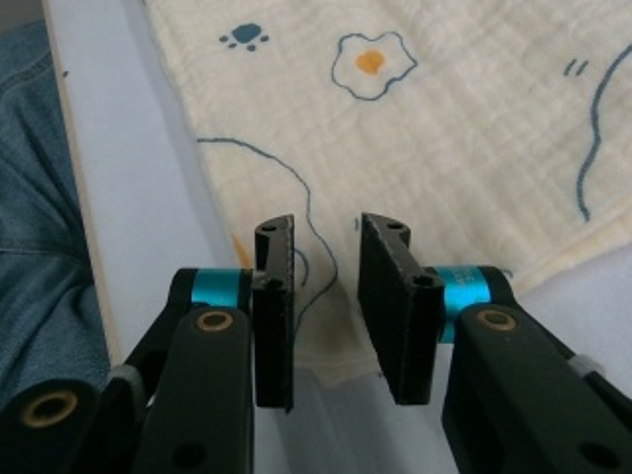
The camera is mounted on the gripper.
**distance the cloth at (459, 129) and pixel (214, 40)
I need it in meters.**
About 0.100 meters

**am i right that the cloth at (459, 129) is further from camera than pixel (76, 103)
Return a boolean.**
False

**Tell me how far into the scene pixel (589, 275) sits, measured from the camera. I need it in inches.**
About 4.2 inches

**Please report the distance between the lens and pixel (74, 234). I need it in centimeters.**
About 27.3 centimeters

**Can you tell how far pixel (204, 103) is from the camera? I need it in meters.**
About 0.150 meters

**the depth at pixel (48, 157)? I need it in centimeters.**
About 28.2 centimeters

